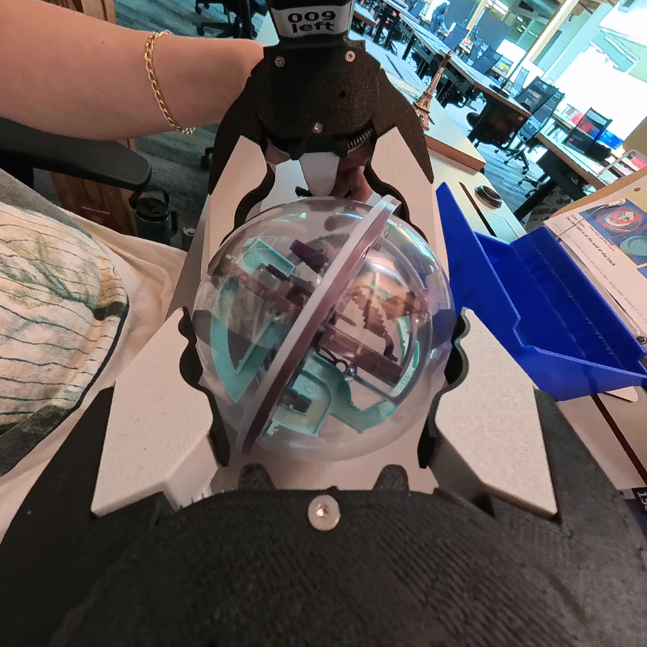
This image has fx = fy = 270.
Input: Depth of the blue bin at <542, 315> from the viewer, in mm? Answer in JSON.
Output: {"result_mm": 420}
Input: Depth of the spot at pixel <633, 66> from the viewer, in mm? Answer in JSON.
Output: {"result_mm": 4100}
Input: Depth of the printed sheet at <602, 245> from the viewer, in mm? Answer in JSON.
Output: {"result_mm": 398}
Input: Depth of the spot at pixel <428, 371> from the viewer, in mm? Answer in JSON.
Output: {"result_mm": 123}
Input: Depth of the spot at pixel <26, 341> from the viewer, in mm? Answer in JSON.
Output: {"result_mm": 167}
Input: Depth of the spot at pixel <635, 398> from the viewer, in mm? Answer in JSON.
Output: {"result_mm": 448}
